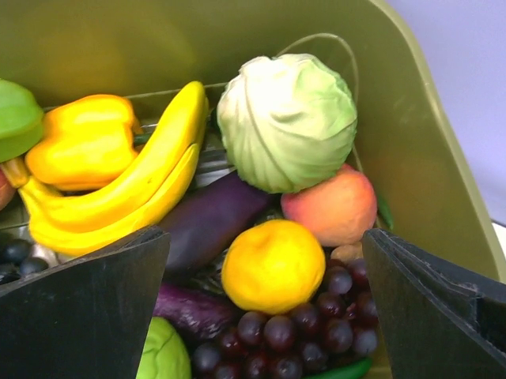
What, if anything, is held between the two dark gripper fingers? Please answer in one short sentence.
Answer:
The gripper is not holding anything.
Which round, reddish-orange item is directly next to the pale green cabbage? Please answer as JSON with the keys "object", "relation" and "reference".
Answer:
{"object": "peach", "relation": "next to", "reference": "cabbage"}
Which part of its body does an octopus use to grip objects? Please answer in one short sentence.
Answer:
An octopus grips objects with the suckers on its arms.
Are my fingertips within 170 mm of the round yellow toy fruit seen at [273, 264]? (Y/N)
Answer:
Y
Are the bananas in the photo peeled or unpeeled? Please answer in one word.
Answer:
Unpeeled
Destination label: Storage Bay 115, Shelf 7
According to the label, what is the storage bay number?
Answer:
Storage Bay 115
